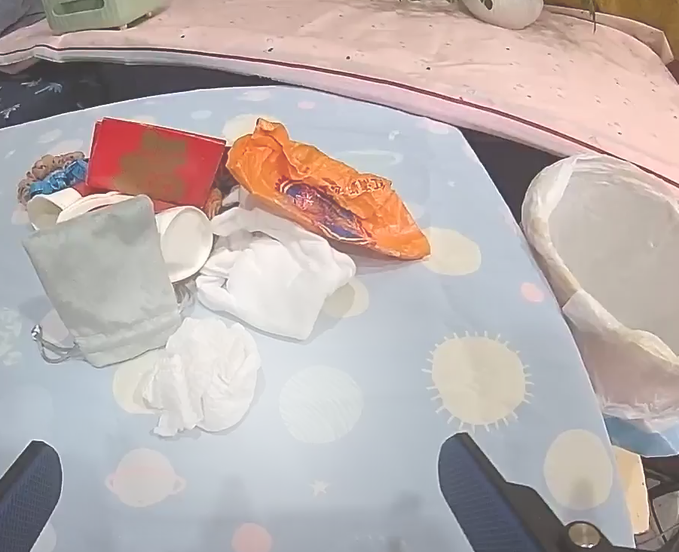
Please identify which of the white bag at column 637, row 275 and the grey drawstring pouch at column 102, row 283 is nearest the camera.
grey drawstring pouch

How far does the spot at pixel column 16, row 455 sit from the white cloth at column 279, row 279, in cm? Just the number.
19.4

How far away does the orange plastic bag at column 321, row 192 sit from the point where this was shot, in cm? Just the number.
31.9

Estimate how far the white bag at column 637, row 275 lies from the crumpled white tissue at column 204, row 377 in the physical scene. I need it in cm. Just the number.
48.9

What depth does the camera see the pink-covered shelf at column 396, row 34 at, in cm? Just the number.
62.1

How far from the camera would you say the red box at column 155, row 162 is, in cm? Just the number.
30.2

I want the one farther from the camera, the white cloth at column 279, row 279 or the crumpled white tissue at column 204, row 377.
white cloth

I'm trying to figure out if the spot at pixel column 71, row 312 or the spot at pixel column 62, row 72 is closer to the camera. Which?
spot at pixel column 71, row 312

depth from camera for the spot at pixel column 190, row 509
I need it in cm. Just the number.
20.1

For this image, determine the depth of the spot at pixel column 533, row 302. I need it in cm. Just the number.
31.2

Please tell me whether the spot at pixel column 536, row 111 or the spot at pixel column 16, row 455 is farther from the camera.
spot at pixel column 536, row 111

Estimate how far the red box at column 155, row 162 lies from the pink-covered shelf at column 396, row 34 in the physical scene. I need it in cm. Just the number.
47.7

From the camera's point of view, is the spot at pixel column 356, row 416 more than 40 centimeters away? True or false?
False

